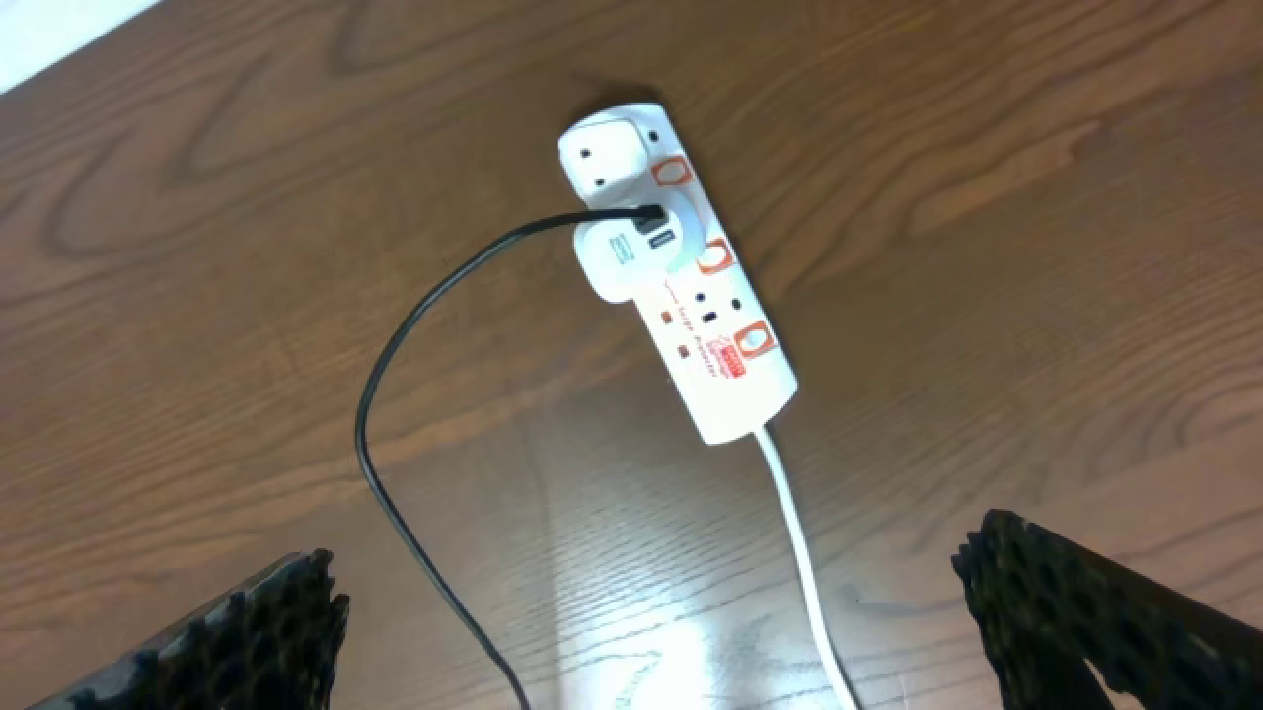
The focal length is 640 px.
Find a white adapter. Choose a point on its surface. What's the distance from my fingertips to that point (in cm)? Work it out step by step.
Where the fingertips would meet: at (624, 586), depth ≈ 9.5 cm
White adapter: at (664, 265), depth ≈ 34.2 cm
Forward = object depth − fingertip depth = 34.2 − 9.5 = 24.7 cm
Right of the fingertips ≈ 2.1 cm
Down from the fingertips ≈ -8.1 cm
Total distance = √(forward² + right² + down²) = √(24.7² + 2.1² + (-8.1)²) = 26.1 cm
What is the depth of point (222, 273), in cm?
42.8
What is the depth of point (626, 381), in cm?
40.5
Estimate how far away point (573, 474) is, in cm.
41.2
